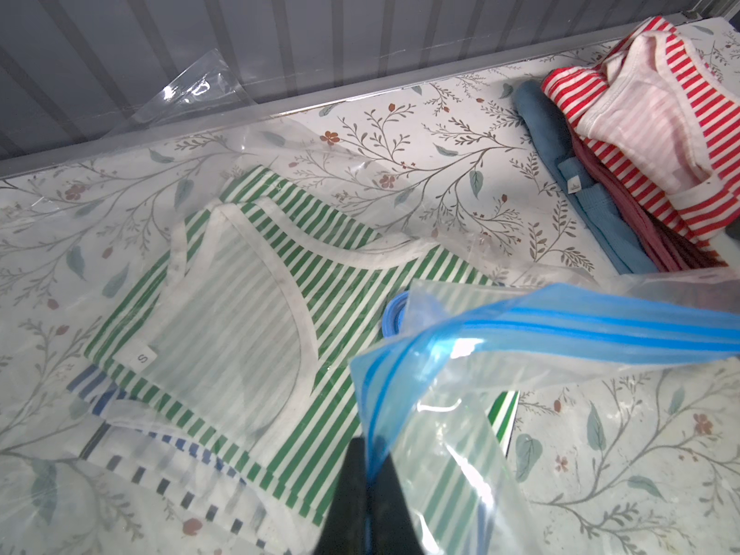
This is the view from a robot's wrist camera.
How far away from the viewer does point column 439, row 103 sit?
Answer: approx. 0.347 metres
Distance from camera: which is greater, point column 705, row 518 or point column 610, row 79?
Answer: point column 610, row 79
Please give distance of point column 610, row 79 from point column 671, row 251.
Answer: approx. 0.155 metres
Camera-to-point column 52, row 38 range?
Answer: approx. 0.244 metres
Give the depth of point column 550, row 529 relative to the camera.
Answer: approx. 0.214 metres
How far back from the lens is point column 671, row 251?
Answer: approx. 0.270 metres
Report the depth value at point column 62, row 70.
Answer: approx. 0.264 metres
